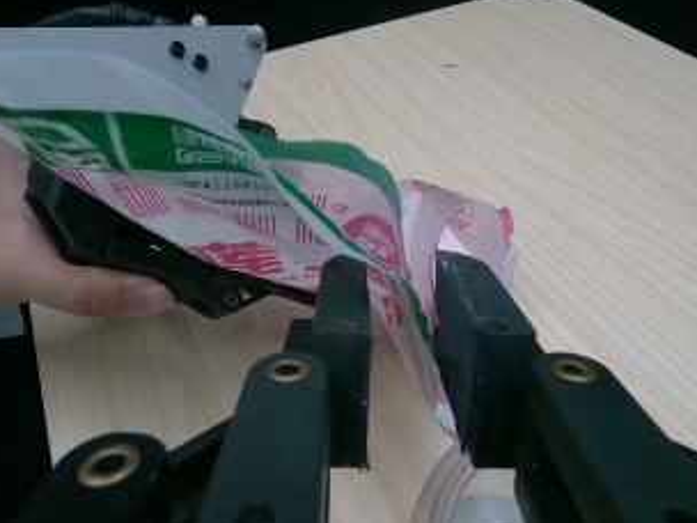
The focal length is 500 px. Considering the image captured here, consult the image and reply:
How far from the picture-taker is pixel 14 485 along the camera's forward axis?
32.0cm

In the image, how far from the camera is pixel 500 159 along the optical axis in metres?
0.375

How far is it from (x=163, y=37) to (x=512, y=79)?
15.15 inches

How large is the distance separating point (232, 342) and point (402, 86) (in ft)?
0.940

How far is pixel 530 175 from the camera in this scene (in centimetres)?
36.3

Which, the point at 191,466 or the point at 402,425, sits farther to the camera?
the point at 402,425

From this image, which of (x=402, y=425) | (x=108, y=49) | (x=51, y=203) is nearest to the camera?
(x=108, y=49)

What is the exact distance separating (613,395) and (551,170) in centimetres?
33.2

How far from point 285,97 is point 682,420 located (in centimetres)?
36.7

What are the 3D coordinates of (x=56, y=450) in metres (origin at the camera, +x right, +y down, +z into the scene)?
(-0.140, 0.091, 0.239)

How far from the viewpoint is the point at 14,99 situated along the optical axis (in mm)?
106

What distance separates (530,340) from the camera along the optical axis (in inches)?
2.94

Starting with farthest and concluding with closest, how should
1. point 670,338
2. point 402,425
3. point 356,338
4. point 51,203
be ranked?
point 670,338
point 402,425
point 51,203
point 356,338

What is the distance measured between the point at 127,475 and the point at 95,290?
14.3 centimetres

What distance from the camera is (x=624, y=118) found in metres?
0.409

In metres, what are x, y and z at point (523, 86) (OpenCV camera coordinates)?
(0.157, -0.157, 0.442)

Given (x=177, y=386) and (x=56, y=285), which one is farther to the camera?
(x=177, y=386)

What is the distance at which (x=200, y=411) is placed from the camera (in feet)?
0.821

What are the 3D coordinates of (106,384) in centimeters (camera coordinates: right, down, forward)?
(-12.6, 6.4, 26.1)

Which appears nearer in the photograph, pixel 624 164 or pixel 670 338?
pixel 670 338

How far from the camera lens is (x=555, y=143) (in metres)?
0.387

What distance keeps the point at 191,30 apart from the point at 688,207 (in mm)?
342

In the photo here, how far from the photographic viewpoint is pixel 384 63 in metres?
0.472
